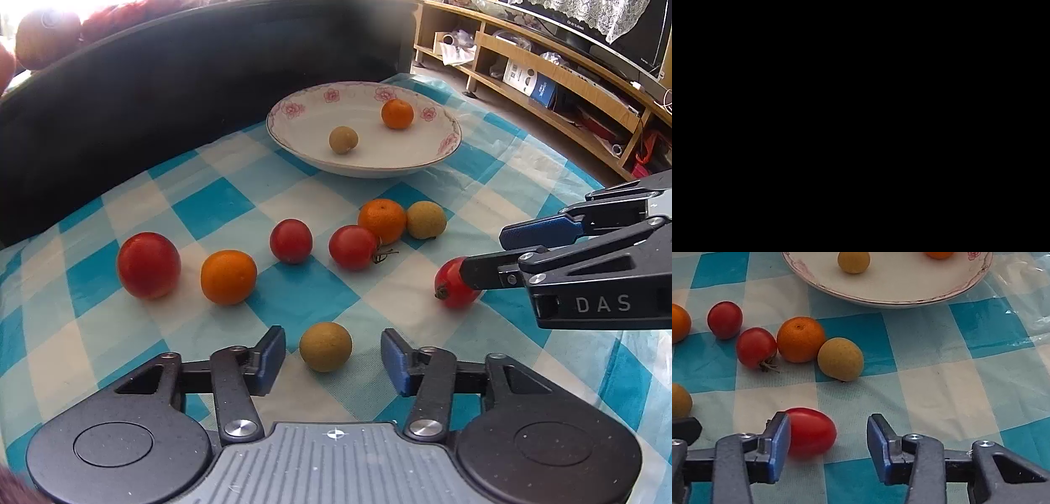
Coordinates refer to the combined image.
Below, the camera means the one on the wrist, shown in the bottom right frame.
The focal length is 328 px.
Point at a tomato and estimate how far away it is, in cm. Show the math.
Pixel: (809, 432)
Endpoints: (802, 407), (816, 456)
Size in pixels = sqrt((816 - 802)**2 + (456 - 407)**2) = 51 px
Physical size ~ 2.9 cm
Depth = focal length * physical size / size in pixels = 328 * 2.9 / 51 = 18.7 cm
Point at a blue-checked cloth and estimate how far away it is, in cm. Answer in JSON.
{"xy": [956, 347], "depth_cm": 22.4}
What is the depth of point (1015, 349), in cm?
21.5
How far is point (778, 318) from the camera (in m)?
0.256
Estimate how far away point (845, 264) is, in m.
0.263
